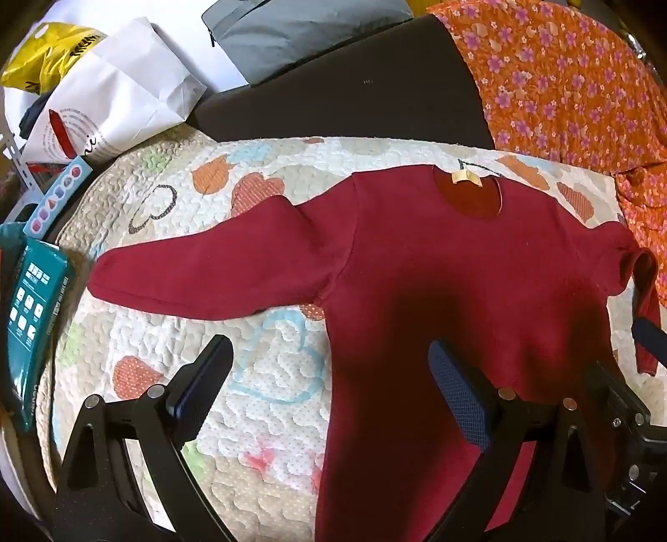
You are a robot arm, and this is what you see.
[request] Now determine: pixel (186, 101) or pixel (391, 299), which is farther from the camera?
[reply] pixel (186, 101)
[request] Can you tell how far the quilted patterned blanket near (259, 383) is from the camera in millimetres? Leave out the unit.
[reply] 219
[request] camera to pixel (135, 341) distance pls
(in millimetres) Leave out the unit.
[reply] 238
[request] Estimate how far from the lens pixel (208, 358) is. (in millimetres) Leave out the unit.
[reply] 90
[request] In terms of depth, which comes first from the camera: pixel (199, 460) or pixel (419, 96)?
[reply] pixel (199, 460)
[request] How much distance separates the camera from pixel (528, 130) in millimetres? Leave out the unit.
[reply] 336
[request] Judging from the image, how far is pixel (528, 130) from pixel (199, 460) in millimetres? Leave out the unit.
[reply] 712
